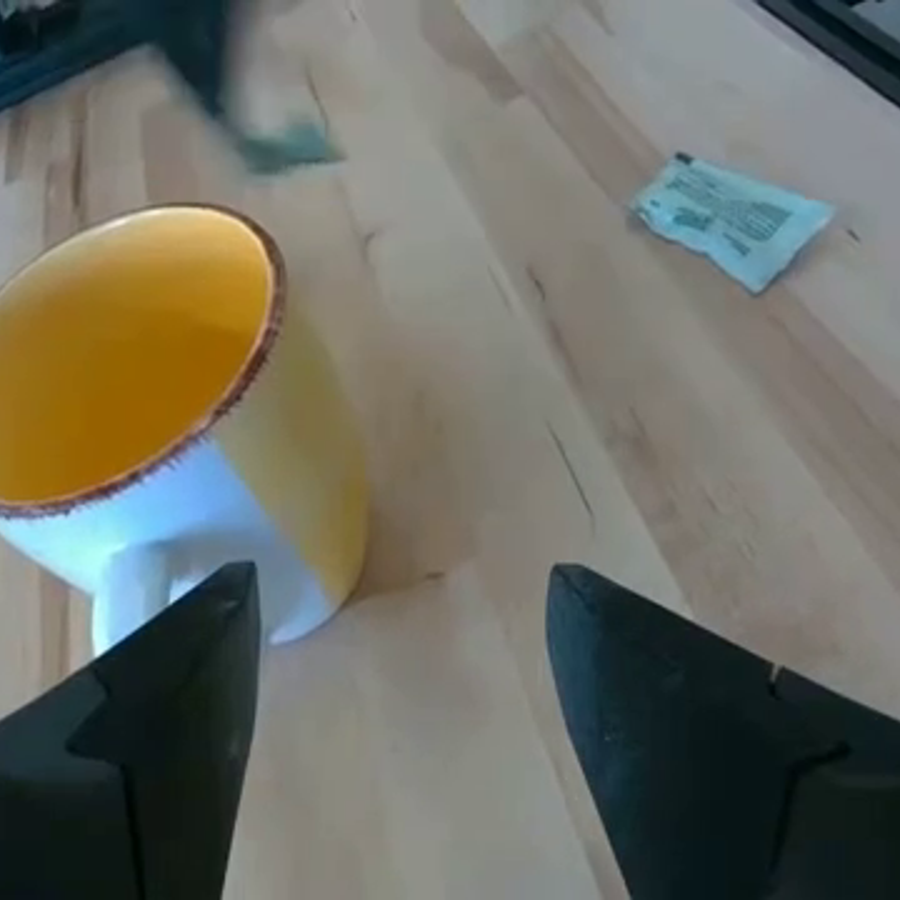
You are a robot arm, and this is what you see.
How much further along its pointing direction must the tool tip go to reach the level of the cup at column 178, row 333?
11.1 centimetres
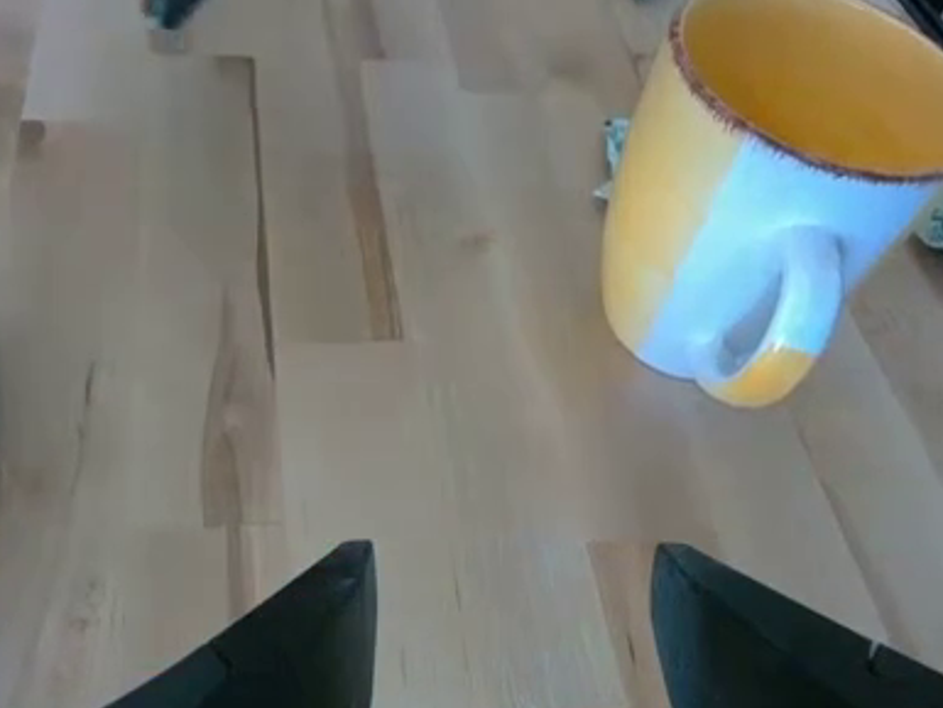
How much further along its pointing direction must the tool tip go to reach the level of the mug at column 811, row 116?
17.4 centimetres
